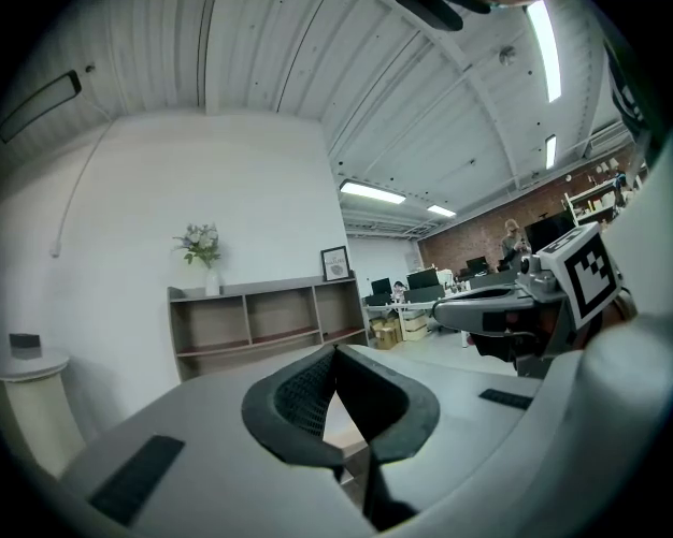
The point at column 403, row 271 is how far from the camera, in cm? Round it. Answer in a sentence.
The camera is 542 cm from the point at column 403, row 271.
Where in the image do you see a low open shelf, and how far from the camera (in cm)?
column 258, row 320, 74 cm
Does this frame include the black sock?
no
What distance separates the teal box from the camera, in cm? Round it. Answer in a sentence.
The camera can't see the teal box from here.
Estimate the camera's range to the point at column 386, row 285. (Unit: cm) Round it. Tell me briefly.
Looks like 387 cm.
